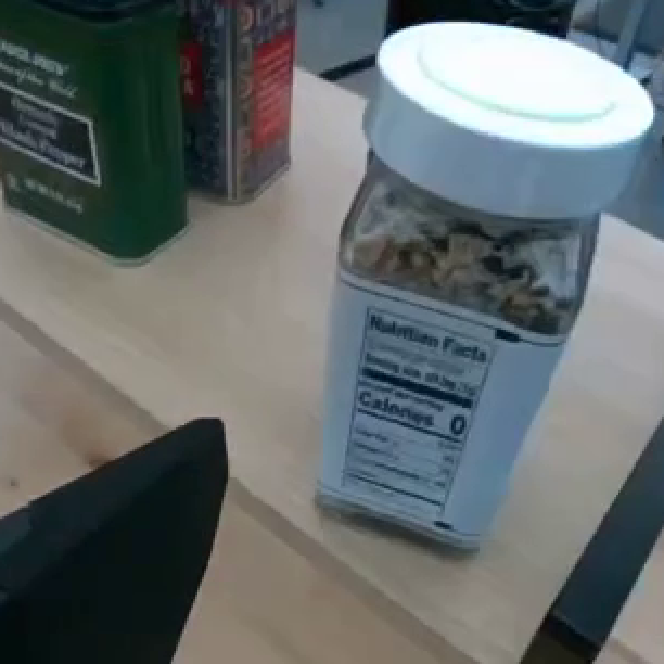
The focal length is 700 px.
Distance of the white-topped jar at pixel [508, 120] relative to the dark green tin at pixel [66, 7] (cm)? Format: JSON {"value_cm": 13.8}
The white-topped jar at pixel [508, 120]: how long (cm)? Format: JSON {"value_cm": 10.7}
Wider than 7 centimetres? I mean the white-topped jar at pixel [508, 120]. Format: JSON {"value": false}
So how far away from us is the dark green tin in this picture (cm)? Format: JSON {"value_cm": 17.7}
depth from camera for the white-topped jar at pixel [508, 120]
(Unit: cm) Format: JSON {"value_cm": 10.0}
